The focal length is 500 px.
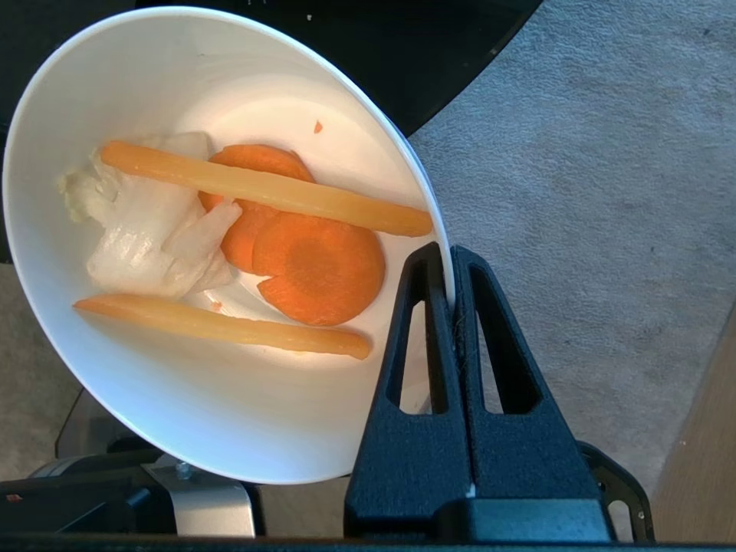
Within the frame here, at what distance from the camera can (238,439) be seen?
0.149 meters

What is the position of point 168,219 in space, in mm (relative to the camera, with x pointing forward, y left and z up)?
(146, 57, 16)

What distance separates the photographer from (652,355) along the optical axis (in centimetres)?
75.4

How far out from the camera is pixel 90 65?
11.7 cm

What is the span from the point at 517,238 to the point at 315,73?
0.685 metres

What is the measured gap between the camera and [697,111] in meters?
0.706

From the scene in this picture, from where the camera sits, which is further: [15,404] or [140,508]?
[15,404]

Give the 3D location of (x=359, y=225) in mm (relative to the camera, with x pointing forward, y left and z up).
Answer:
(135, 2, 14)

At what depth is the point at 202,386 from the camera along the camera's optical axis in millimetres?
159

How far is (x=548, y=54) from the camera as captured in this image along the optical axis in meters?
0.740

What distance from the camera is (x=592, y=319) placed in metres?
0.762

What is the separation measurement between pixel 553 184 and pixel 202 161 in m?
0.709

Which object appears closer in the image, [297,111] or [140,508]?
[297,111]

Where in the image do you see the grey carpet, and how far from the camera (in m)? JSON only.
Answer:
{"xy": [603, 153], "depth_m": 0.747}

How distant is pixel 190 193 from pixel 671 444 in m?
0.883

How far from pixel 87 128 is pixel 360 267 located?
8.1cm

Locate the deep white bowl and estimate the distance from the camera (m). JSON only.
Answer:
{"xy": [168, 415], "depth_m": 0.150}

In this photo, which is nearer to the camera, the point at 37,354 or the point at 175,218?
the point at 175,218

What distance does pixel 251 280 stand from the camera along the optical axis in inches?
6.37
